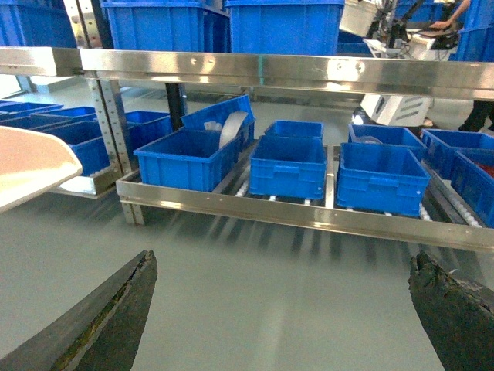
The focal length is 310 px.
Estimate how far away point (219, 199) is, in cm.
125.3
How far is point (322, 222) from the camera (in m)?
1.192
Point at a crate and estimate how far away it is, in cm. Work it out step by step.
Position in the image: (381, 178)
Edge pixels: (338, 172), (427, 184)
Size in the image = √((427 − 338)² + (184 − 172)²) = 90 px
Physical size ≈ 31.4 cm
Distance from the camera = focal length × physical size / size in the image = 310 × 31.4 / 90 = 108.2 cm
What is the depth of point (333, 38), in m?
0.938
